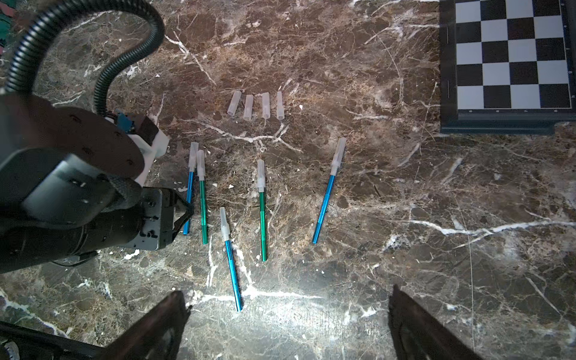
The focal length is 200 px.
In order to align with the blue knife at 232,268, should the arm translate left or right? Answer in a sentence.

The lateral correction needed for the blue knife at 232,268 is to the left.

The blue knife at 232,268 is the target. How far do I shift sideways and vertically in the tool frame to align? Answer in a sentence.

The sideways and vertical offset from the gripper's axis to the blue knife at 232,268 is 3 inches to the left and 6 inches down.

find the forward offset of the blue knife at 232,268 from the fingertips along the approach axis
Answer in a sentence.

In the gripper's forward direction, the gap from the tips to the blue knife at 232,268 measures 6 inches.

